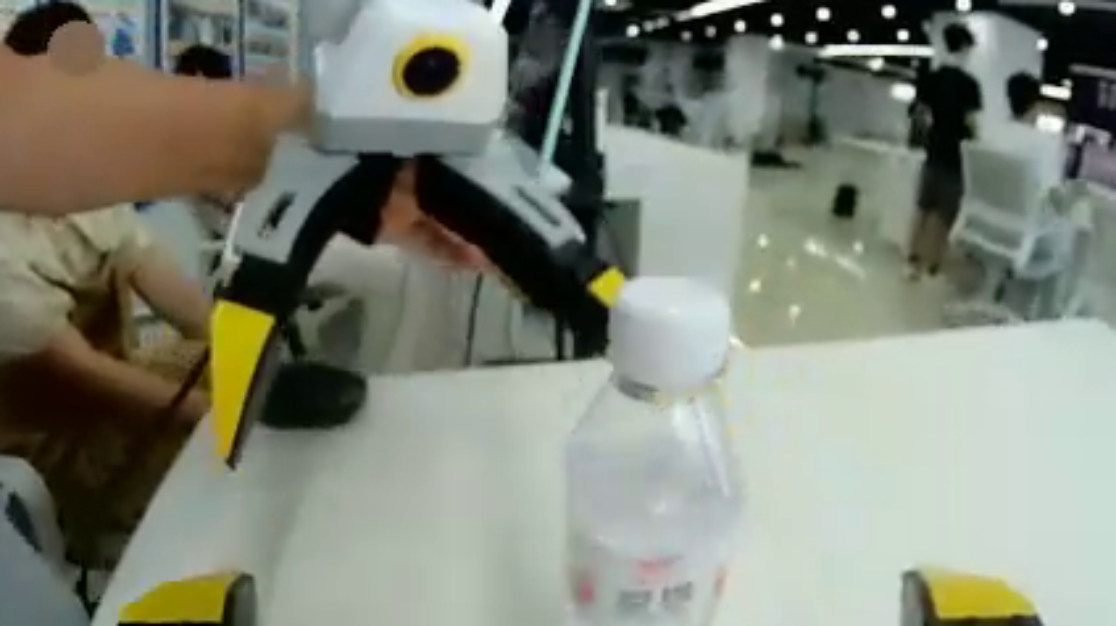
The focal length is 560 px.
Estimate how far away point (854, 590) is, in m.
0.252
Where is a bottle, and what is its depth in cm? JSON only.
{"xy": [648, 511], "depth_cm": 15.4}
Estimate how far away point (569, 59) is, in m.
0.456
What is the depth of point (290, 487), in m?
0.324
